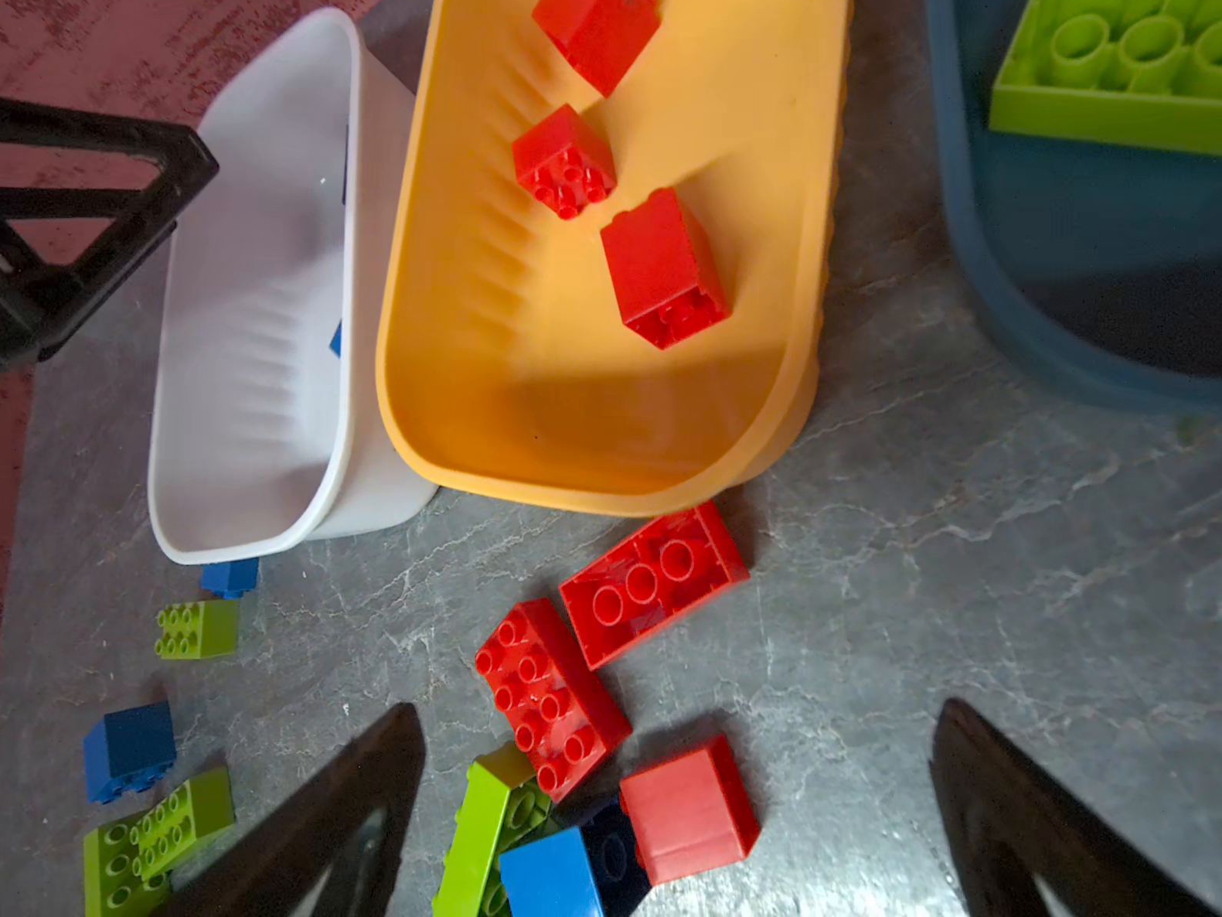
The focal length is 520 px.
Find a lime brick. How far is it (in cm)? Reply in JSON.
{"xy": [192, 815], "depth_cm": 29.4}
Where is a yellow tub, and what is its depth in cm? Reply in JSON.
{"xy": [536, 406], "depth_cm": 23.8}
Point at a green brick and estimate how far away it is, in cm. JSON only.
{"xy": [196, 625], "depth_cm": 31.7}
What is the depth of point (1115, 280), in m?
0.149
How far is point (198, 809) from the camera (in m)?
0.296
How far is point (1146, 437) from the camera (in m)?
0.145
